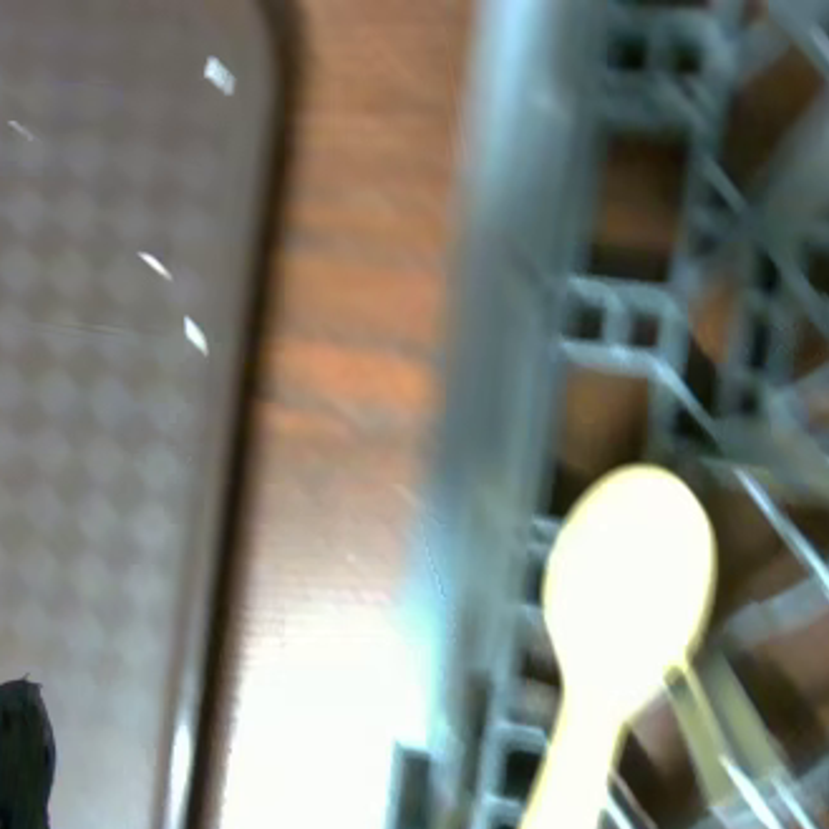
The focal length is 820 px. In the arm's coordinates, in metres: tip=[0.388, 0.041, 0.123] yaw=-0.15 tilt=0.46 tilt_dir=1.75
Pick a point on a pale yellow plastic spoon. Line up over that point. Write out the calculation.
Pale yellow plastic spoon: pixel (628, 588)
Spot straight below the gripper: (479, 659)
Offset right in the image ≈ 0.028 m
Offset up in the image ≈ 0.005 m
Image right, in the arm's axes = (cos(yaw), sin(yaw)) = (cos(-0.15), sin(-0.15)) = (0.989, -0.149)
Image up, in the arm's axes = (-sin(yaw), cos(yaw)) = (0.149, 0.989)
Move = offset right * image right + offset up * image up = 0.028 * (0.989, -0.149) + 0.005 * (0.149, 0.989) = (0.028, 0.001) m
Target = tip + move = (0.388, 0.041) + (0.028, 0.001) = (0.416, 0.042) m
Length of the move = sqrt(0.028^2 + 0.001^2) = 0.028 m
Lined up already (within 0.02 m)? 0.028 >= 0.02, so no
